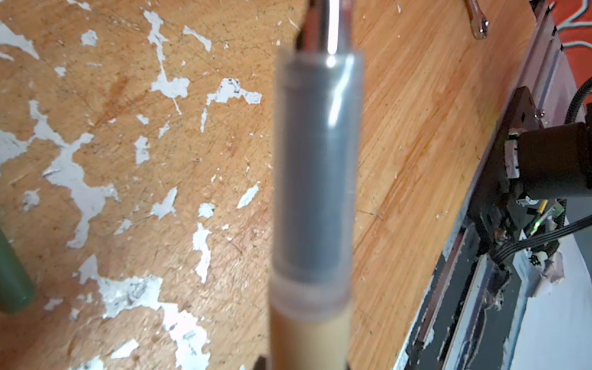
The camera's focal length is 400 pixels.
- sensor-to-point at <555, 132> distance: 350 millimeters
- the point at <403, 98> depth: 285 millimeters
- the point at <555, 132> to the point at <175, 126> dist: 334 millimeters
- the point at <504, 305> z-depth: 355 millimeters
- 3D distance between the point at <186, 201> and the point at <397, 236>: 149 millimeters
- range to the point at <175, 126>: 168 millimeters
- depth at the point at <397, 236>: 264 millimeters
